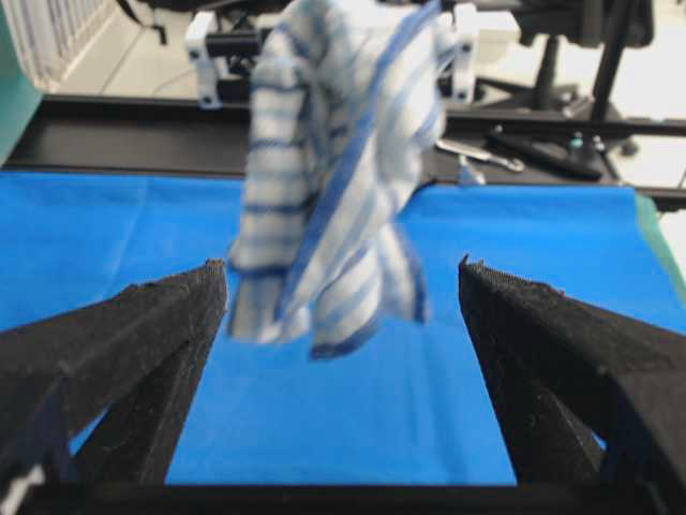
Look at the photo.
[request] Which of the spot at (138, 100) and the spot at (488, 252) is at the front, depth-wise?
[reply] the spot at (488, 252)
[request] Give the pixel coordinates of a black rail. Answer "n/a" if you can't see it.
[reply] (118, 134)
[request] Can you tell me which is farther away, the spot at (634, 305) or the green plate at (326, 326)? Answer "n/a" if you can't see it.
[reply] n/a
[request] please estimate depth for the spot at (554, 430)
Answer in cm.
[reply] 12.2 cm
